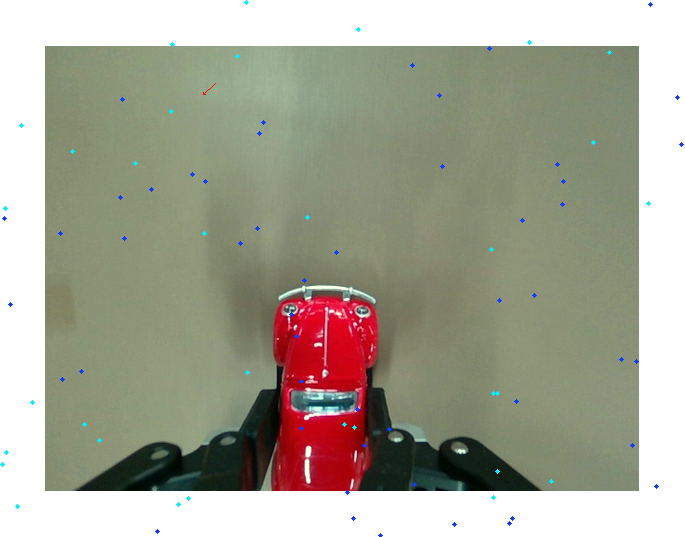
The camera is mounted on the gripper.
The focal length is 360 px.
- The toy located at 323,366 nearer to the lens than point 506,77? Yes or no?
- Yes.
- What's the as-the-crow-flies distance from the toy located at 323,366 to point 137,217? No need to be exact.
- 106 mm.
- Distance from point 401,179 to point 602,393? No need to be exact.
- 145 mm.
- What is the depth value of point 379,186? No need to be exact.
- 162 mm.
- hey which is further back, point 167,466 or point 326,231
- Point 326,231.
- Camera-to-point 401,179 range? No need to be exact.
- 162 mm.
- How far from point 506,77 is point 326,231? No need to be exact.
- 106 mm.
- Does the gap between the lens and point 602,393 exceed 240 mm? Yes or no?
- No.
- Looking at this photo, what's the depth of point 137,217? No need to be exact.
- 158 mm.
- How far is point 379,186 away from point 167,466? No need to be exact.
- 130 mm.
